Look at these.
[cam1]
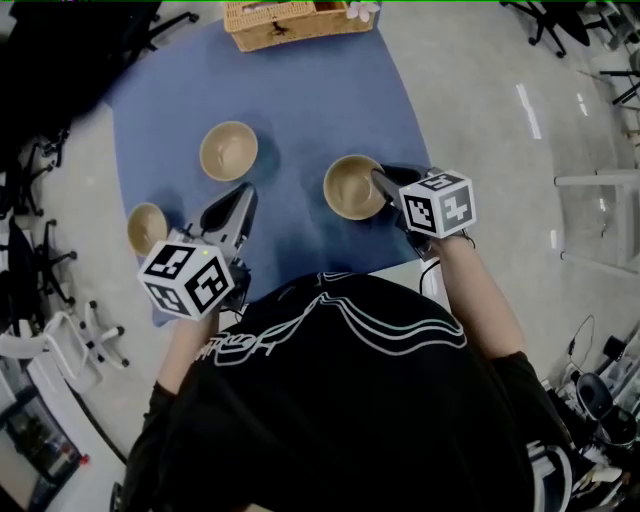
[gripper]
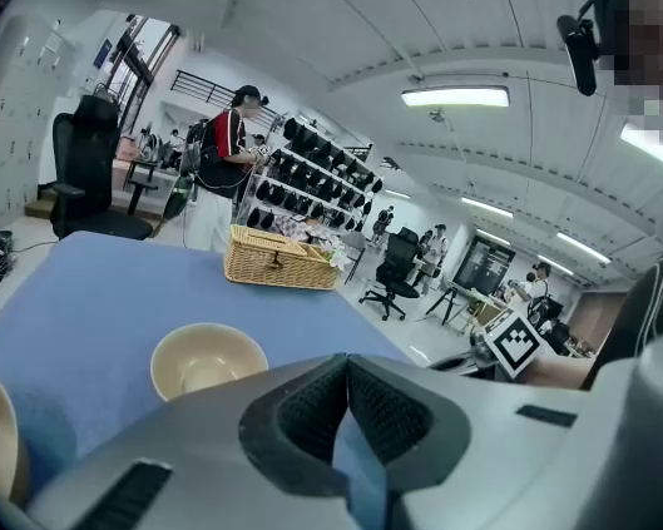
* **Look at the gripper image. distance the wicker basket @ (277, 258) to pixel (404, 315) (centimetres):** 252.7
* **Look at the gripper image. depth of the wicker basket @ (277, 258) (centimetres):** 43.3
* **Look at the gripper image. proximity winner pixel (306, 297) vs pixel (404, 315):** pixel (306, 297)
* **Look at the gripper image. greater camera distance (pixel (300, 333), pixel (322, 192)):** pixel (322, 192)
